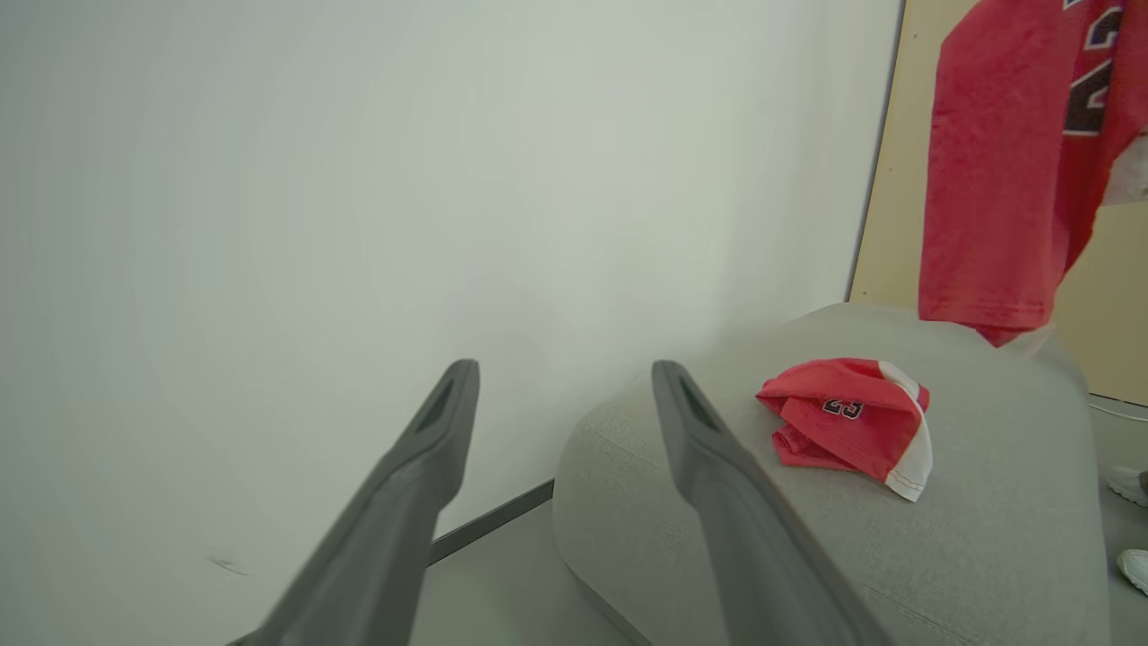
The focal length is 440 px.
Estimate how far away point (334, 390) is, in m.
0.649
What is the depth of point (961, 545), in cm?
38.5
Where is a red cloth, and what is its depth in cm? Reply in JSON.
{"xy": [850, 402], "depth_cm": 44.8}
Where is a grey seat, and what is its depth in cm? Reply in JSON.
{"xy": [974, 568], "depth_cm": 36.5}
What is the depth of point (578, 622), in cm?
72.0
